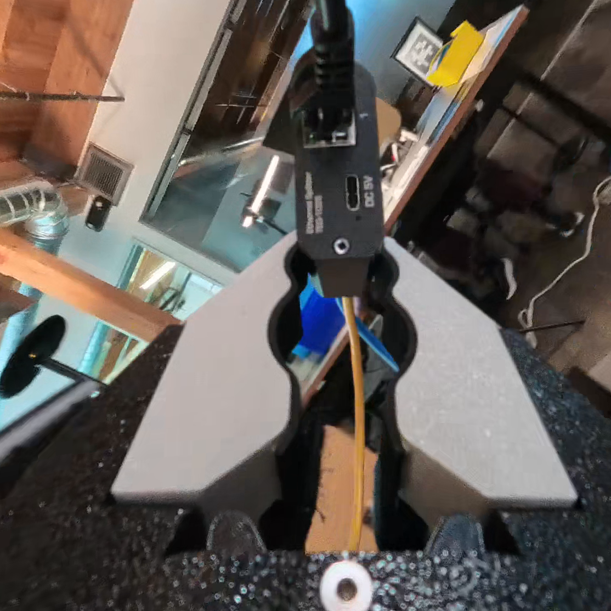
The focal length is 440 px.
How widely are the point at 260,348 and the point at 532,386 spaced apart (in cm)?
5.2

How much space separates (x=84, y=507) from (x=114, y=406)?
0.71 inches

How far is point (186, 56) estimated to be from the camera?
355.7 cm

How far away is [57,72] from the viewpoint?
3628 millimetres

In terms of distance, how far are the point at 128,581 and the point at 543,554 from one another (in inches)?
2.00

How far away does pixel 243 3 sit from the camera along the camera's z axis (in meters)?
3.450

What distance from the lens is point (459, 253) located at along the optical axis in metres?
2.320

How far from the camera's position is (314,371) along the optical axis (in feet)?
6.973

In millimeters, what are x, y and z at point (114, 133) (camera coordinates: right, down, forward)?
(-1605, -1502, 3867)

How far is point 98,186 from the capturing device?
404.6 cm

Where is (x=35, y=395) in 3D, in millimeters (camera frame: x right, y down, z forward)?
(-2759, 892, 4914)

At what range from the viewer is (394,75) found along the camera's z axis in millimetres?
3481

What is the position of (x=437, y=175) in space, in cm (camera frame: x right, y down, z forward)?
(52.0, -51.3, 164.8)

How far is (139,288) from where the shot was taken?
4.640 meters

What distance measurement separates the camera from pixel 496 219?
261.3 centimetres
